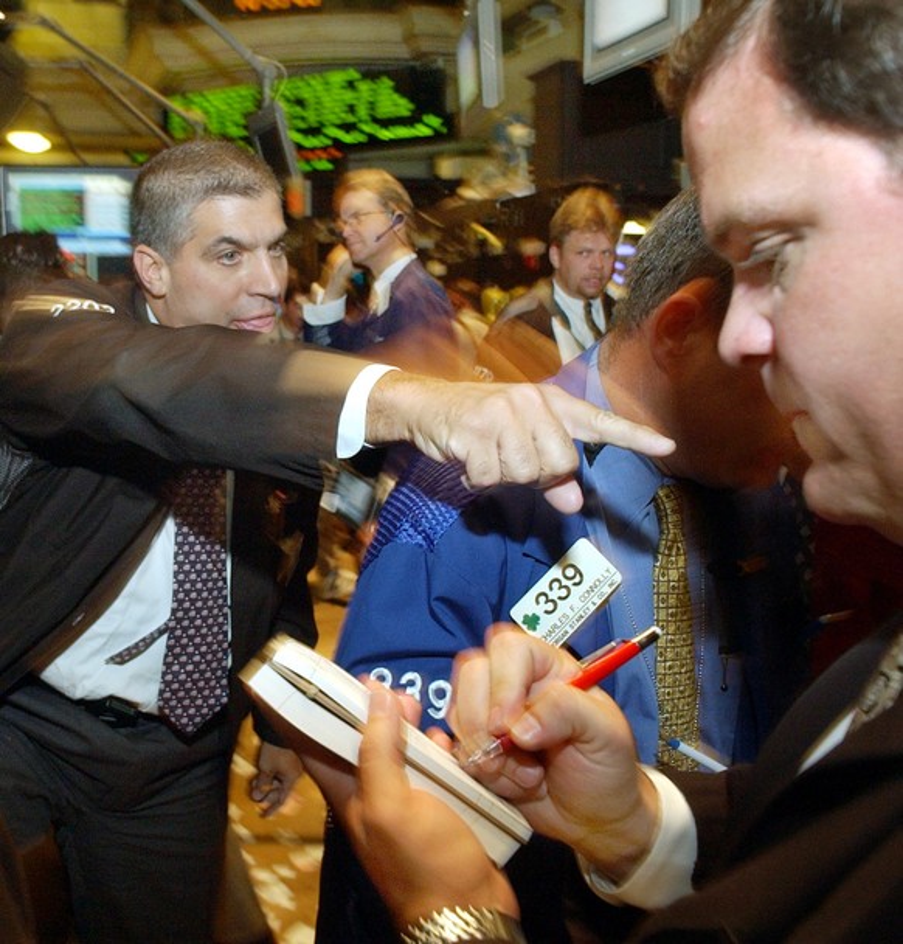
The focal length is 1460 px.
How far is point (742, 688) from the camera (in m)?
1.15
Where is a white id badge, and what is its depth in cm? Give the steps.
Pixel: (567, 593)
Edges: (526, 631), (605, 558)
Size in the image = sqrt((605 - 526)**2 + (631 - 558)**2) = 108 px
True size ~ 7.3 cm
Depth = focal length * true size / size in the image = 1460 * 7.3 / 108 = 98.7 cm
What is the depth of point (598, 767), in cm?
93.4
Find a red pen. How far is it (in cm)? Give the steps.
Pixel: (582, 680)
Edges: (463, 766), (657, 626)
Size in the image = sqrt((657 - 463)**2 + (766 - 626)**2) = 239 px
True size ~ 15.1 cm
Depth = focal length * true size / size in the image = 1460 * 15.1 / 239 = 92.2 cm
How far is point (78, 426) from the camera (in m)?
1.16
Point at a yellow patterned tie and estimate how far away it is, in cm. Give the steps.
Pixel: (674, 634)
Edges: (667, 485), (680, 767)
Size in the image = sqrt((680 - 667)**2 + (767 - 485)**2) = 282 px
True size ~ 21.1 cm
Depth = focal length * true size / size in the image = 1460 * 21.1 / 282 = 109.2 cm
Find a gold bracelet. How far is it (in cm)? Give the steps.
Pixel: (464, 927)
Edges: (405, 929), (518, 927)
Size in the image = sqrt((518 - 405)**2 + (929 - 927)**2) = 113 px
True size ~ 6.2 cm
Depth = focal length * true size / size in the image = 1460 * 6.2 / 113 = 80.1 cm
